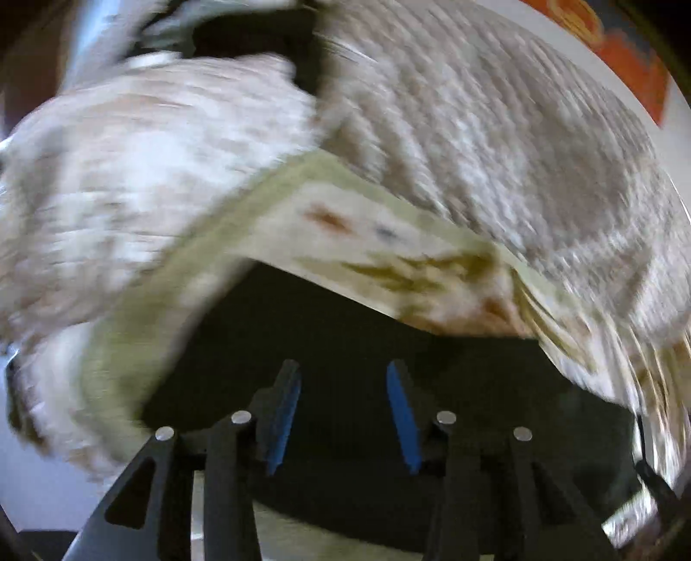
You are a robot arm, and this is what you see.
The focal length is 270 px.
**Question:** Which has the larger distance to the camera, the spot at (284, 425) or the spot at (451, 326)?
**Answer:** the spot at (451, 326)

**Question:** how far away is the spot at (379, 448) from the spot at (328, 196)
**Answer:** 301 millimeters

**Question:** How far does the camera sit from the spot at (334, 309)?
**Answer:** 224 millimeters

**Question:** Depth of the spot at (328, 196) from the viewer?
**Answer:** 339 millimeters

